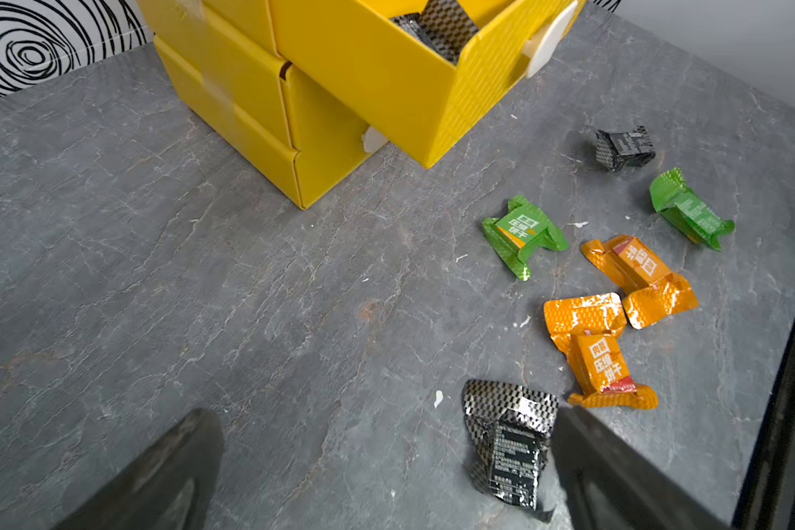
Would the gripper have to move left or right to meet the black checkered foil packet at [509, 442]?
right

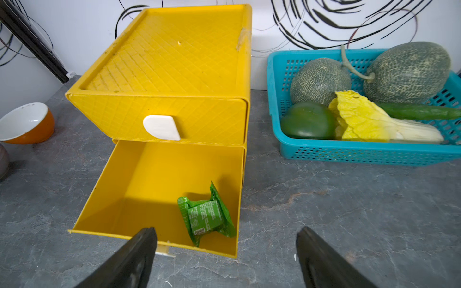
Would the gripper have to move left or right to meet the open drawer at [150, 179]?
left

